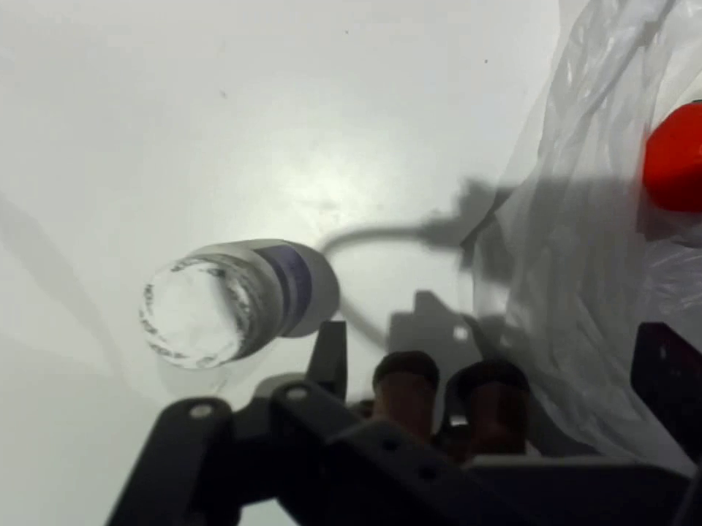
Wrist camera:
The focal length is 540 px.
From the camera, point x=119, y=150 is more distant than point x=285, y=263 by five centimetres.
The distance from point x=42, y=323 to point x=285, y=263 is fifteen centimetres.
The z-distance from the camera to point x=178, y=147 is twenty-seven centimetres.
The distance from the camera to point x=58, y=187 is twenty-eight centimetres.
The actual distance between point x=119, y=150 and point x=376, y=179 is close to thirteen centimetres.
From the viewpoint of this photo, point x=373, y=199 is twenty-six centimetres away.
